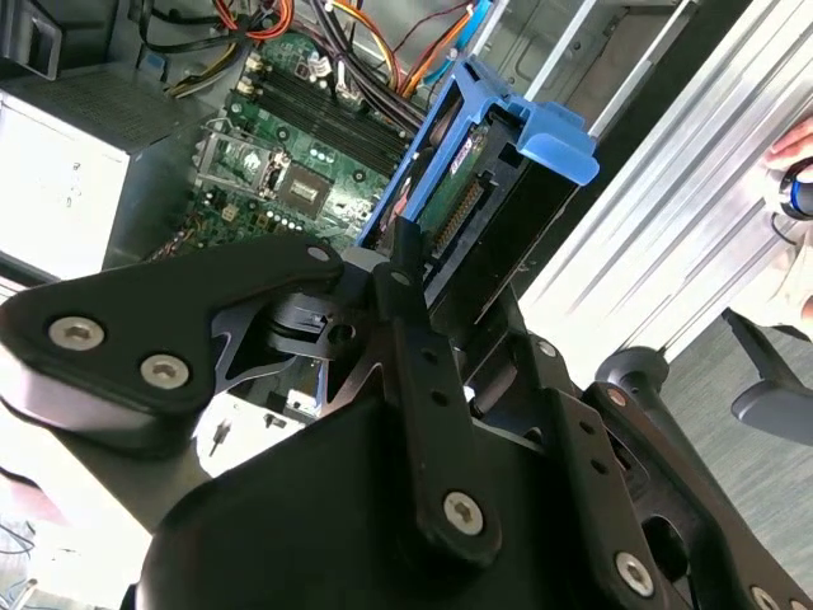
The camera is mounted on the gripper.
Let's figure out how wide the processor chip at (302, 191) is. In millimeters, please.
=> The processor chip at (302, 191) is approximately 41 mm in width.
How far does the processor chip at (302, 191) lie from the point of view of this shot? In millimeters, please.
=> Measured from the camera, the processor chip at (302, 191) is 460 mm away.
